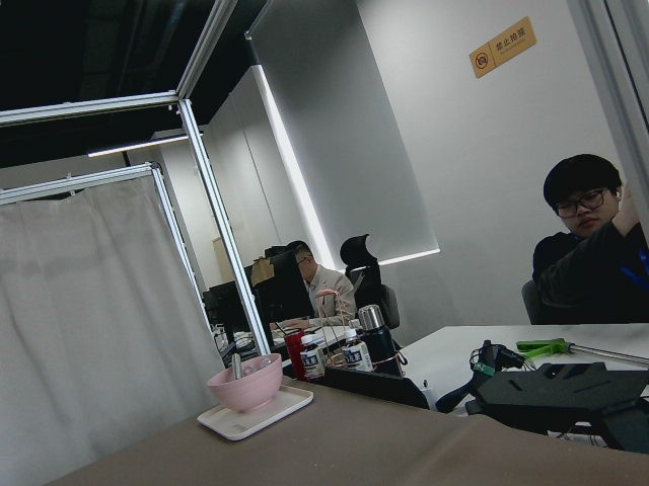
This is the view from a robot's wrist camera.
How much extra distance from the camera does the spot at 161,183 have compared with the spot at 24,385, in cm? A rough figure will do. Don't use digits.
forty-two centimetres
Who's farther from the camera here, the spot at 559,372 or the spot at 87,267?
the spot at 87,267
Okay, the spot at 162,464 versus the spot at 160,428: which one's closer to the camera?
the spot at 162,464
